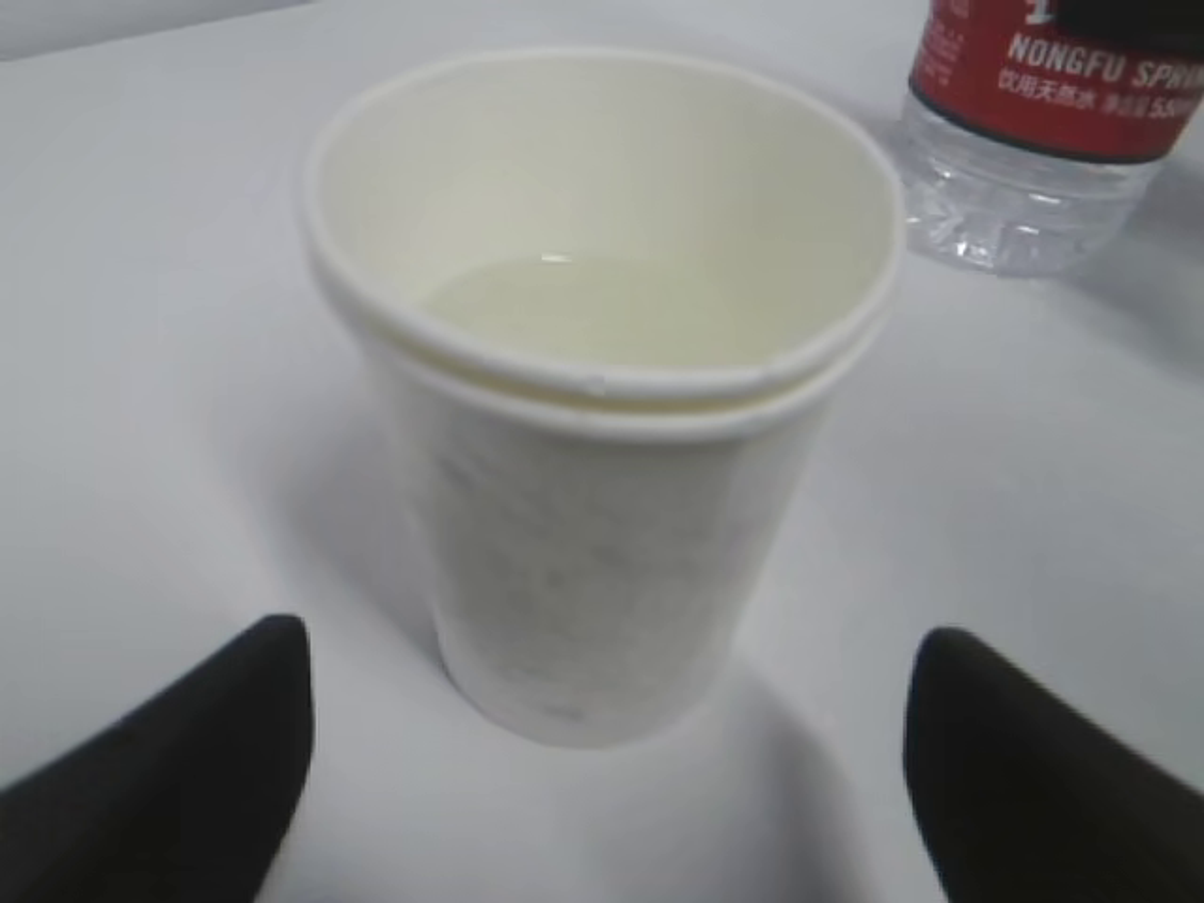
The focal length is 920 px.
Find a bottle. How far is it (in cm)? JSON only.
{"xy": [1035, 136], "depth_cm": 22.4}
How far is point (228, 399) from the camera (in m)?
0.199
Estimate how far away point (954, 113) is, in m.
0.235
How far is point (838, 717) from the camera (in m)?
0.150
